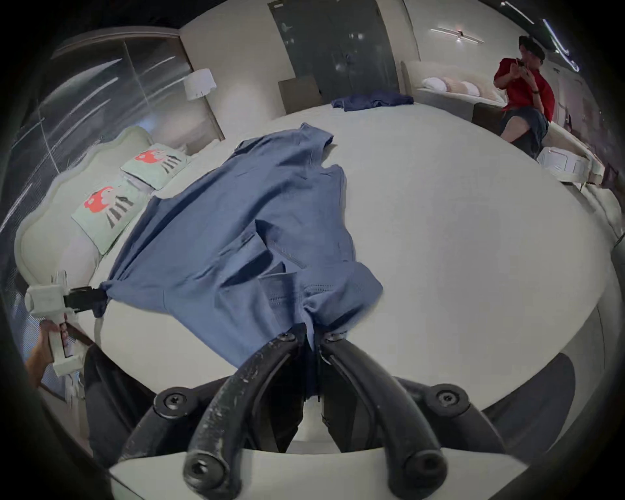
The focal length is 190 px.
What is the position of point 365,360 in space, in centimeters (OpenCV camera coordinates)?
(2.2, 4.6, 6.7)

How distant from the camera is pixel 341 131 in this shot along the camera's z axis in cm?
39.9

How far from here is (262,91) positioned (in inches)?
74.82

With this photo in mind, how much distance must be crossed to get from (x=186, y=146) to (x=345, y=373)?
2.510 meters

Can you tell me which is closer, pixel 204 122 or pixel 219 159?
pixel 219 159

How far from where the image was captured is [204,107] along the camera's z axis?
1860 mm

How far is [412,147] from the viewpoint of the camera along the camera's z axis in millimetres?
258

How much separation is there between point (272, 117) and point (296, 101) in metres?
0.998

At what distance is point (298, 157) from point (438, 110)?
2.083ft

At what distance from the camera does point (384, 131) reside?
33.8 centimetres

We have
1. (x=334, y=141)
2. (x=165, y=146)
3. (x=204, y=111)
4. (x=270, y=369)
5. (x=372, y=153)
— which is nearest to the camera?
(x=270, y=369)

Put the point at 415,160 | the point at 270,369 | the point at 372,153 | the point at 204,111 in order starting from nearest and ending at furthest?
the point at 270,369, the point at 415,160, the point at 372,153, the point at 204,111

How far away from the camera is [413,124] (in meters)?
0.348

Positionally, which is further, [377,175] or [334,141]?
[334,141]

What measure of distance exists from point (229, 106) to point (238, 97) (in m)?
0.180

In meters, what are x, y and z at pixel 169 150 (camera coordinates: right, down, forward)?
(-1.017, -0.712, 0.926)

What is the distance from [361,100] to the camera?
2.131 ft

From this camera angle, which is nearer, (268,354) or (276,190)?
(268,354)

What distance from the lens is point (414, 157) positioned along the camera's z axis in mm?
234

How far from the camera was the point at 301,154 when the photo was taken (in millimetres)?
295

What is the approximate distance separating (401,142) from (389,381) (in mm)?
363

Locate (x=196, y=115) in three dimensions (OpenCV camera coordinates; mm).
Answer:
(-1564, -1823, 1731)

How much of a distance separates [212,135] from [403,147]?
281.8 cm
